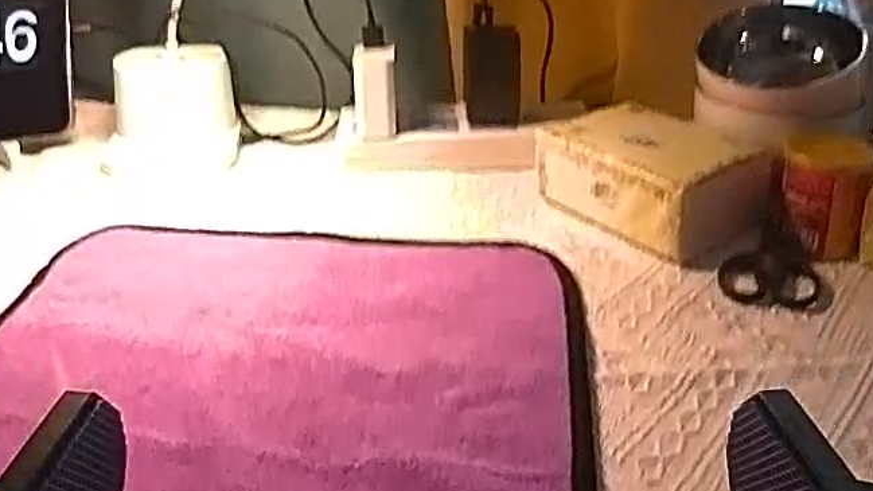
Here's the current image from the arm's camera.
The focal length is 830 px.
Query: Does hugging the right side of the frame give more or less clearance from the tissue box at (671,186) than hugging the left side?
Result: less
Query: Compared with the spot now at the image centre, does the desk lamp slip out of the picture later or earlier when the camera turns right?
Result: earlier
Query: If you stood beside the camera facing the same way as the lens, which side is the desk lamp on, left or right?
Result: left
